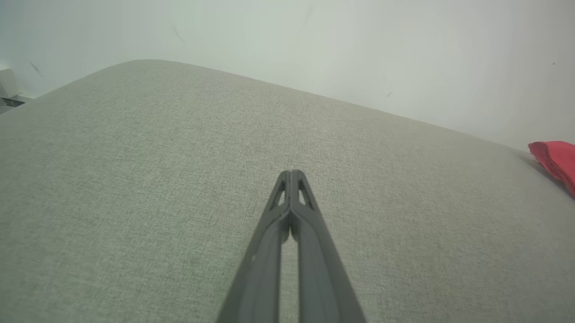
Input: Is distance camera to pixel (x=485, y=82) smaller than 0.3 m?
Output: no
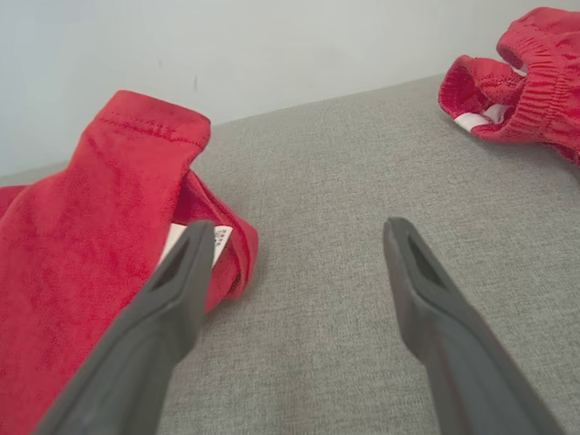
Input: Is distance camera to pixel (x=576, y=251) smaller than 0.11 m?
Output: no
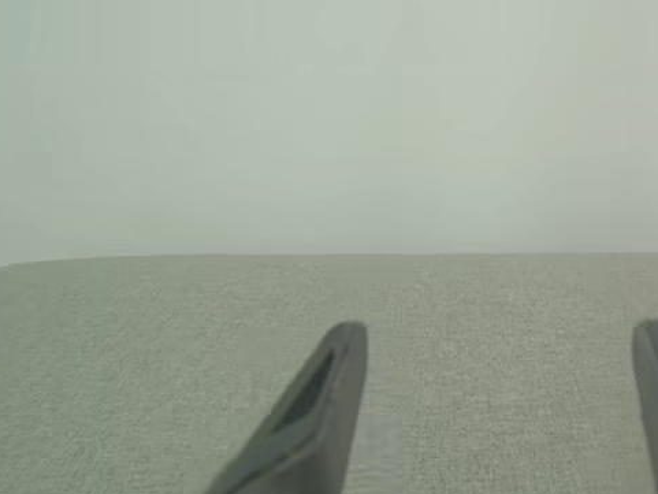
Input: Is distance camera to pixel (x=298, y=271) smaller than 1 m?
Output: yes
